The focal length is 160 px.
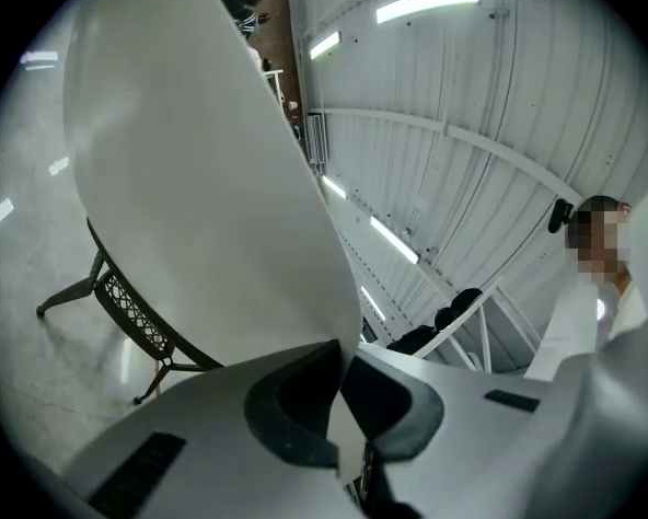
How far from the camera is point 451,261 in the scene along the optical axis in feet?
6.283

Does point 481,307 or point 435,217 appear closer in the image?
point 481,307

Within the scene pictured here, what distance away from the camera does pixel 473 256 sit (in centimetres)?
155.9

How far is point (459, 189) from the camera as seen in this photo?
4.721ft

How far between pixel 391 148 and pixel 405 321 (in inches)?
147.26

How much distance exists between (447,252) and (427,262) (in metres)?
0.460

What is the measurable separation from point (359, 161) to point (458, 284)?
2792 mm

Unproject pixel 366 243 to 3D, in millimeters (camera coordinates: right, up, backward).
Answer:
(1038, 396, -3984)

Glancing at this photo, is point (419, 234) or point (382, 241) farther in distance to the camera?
point (382, 241)

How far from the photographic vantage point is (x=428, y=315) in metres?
2.774

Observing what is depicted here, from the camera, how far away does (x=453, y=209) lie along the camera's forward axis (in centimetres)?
161.2

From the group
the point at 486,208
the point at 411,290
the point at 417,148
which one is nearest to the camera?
the point at 486,208

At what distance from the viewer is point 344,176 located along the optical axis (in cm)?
375.5

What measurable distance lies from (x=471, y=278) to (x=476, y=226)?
717 millimetres

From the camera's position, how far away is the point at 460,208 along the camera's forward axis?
4.986 ft

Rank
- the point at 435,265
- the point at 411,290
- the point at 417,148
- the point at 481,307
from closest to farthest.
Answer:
the point at 481,307 → the point at 417,148 → the point at 435,265 → the point at 411,290

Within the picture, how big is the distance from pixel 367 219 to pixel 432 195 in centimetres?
167.4

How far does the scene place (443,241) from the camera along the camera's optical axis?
1.926 metres

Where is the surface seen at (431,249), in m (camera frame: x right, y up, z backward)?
(1.612, 0.164, -2.190)

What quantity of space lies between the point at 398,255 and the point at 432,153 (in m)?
1.860

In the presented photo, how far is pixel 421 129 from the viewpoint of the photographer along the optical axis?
1.496 m

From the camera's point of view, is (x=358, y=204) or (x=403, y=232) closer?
(x=403, y=232)

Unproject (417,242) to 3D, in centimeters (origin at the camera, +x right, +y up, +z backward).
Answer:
(151.3, 28.3, -243.8)
